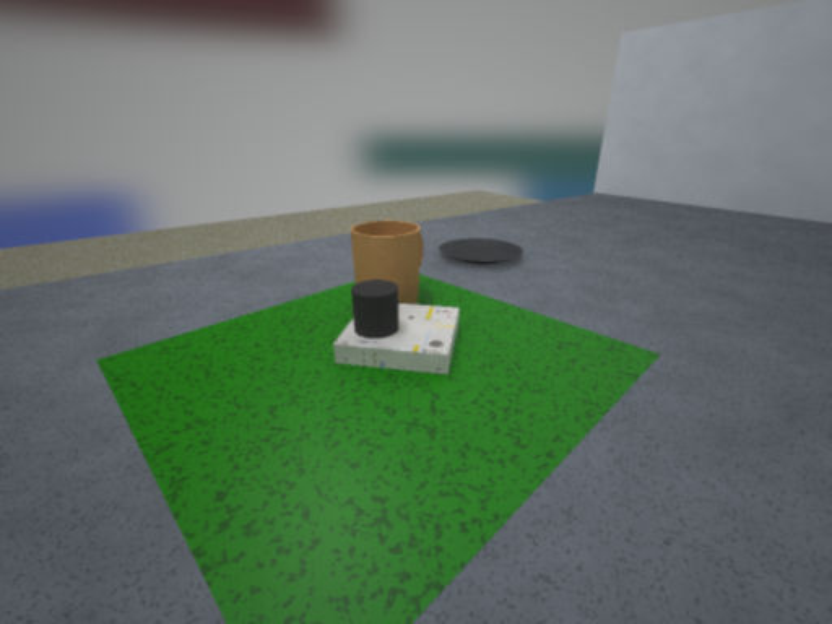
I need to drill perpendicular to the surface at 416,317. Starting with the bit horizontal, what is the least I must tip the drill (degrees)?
90°
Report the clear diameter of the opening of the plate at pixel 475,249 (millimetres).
128 millimeters
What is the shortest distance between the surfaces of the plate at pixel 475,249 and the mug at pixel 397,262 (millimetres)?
94 millimeters
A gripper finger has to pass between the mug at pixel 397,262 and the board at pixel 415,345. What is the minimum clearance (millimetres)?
12 millimeters
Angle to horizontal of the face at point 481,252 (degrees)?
1°
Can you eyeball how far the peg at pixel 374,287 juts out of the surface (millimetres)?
40 millimeters
